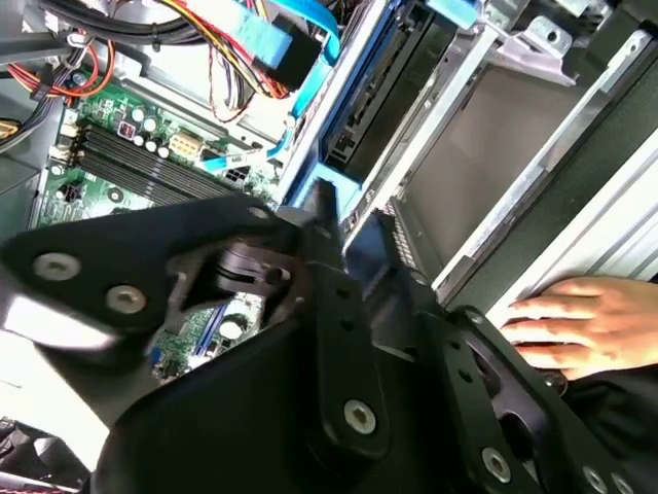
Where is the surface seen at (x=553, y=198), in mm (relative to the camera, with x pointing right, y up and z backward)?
(88, 18, -156)

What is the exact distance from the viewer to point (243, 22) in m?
0.103

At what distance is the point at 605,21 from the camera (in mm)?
134

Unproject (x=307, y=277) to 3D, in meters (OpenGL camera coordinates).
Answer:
(-0.005, -0.007, -0.095)

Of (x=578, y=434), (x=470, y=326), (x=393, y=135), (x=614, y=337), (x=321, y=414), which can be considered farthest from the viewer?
(x=614, y=337)

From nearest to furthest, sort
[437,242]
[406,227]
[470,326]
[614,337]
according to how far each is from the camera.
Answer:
[470,326] → [437,242] → [406,227] → [614,337]

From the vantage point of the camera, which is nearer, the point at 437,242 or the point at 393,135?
the point at 393,135

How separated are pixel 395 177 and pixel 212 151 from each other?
0.587 ft

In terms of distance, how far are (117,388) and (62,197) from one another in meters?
0.307

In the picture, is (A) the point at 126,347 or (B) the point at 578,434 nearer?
(A) the point at 126,347

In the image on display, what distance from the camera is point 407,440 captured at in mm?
72

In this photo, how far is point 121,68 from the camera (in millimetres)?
282

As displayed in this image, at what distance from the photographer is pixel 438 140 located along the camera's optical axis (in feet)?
1.032

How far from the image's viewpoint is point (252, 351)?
75 mm

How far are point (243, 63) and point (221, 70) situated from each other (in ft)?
0.242

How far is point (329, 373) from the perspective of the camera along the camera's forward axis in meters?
0.069

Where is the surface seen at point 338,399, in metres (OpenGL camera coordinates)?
(0.002, -0.025, -0.065)

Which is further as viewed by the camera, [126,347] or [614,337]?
[614,337]

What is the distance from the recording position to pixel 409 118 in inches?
6.41

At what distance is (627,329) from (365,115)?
35.0cm

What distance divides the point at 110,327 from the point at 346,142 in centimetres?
12.5

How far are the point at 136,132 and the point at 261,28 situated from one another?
23.3 centimetres

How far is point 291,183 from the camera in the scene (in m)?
0.181
